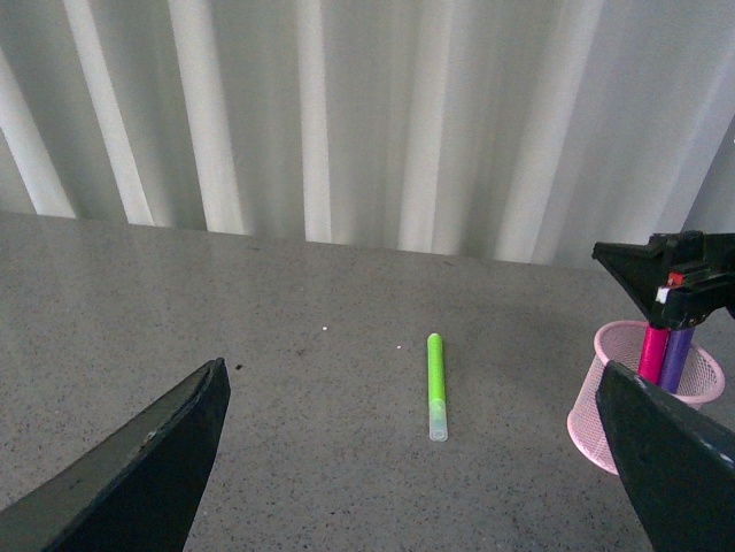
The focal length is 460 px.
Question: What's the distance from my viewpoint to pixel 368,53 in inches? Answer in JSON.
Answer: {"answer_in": 22.6}

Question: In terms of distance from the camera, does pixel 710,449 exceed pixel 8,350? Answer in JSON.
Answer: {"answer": false}

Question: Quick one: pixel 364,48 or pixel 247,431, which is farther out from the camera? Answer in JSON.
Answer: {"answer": "pixel 364,48"}

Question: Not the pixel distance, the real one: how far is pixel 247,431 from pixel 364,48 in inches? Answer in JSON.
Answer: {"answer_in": 18.3}

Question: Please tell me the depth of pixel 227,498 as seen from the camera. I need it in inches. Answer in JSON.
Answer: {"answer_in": 13.4}

